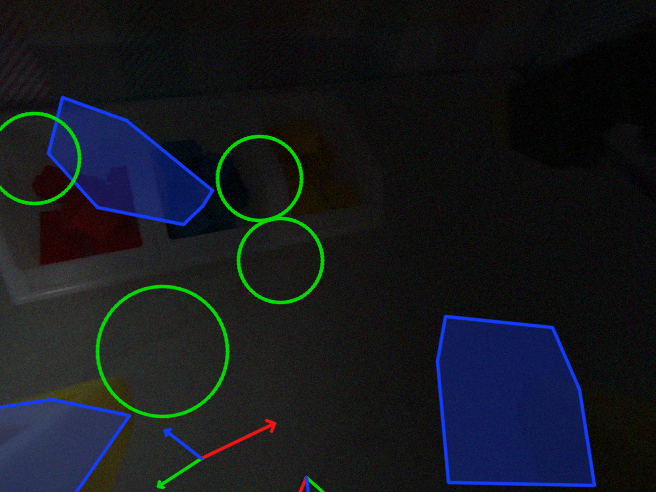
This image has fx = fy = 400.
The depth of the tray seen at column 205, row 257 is 38.9 centimetres.
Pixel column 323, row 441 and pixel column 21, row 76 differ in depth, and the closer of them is pixel column 323, row 441.
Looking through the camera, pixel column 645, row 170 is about 70.3 centimetres away.
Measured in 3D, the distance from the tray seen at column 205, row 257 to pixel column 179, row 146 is 15.6 centimetres.
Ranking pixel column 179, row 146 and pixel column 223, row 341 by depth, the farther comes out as pixel column 179, row 146.
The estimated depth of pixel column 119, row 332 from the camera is 36.6 centimetres.
